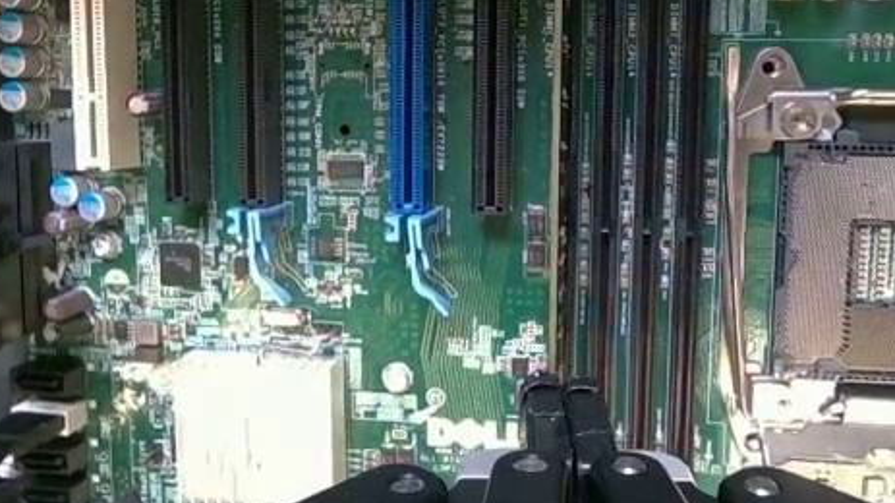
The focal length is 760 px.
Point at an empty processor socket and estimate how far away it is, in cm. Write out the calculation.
Location: (884, 256)
Edge pixels: (882, 379), (894, 145)
Size in pixels = √((894 − 882)² + (379 − 145)²) = 234 px
Actual size ≈ 5.7 cm
Distance from the camera = focal length × actual size / size in pixels = 760 × 5.7 / 234 = 18.5 cm
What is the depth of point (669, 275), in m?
0.19
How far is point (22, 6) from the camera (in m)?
0.20
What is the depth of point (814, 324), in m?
0.19
